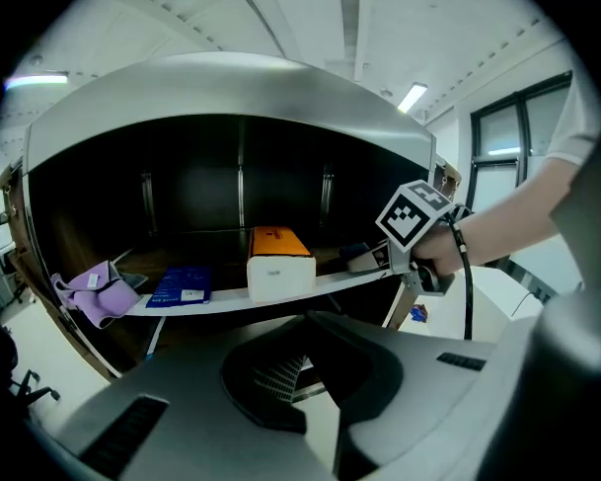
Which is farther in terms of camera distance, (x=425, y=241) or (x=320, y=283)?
(x=320, y=283)

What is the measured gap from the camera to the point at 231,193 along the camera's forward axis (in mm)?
518

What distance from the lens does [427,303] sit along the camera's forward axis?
1.19 meters

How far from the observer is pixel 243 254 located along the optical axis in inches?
13.81

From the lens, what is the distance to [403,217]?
17.1 cm

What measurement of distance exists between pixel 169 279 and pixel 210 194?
15.21 inches

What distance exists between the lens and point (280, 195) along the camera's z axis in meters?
0.58

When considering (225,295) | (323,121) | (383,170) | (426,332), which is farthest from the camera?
(426,332)

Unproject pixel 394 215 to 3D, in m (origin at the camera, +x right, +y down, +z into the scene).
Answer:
(0.128, -0.034, 0.182)

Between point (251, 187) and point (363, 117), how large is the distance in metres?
0.47

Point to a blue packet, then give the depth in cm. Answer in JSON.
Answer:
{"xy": [183, 284], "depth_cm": 20.1}

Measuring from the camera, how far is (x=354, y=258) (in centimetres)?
27.2

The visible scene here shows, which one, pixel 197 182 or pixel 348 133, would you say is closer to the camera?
pixel 348 133

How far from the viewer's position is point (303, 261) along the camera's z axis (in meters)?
0.19

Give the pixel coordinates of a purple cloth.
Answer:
[96,291]

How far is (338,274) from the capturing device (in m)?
0.29

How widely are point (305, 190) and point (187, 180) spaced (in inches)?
18.13

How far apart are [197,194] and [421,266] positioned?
66.3 cm

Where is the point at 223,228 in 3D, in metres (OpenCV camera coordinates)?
(-0.301, -0.047, 0.547)
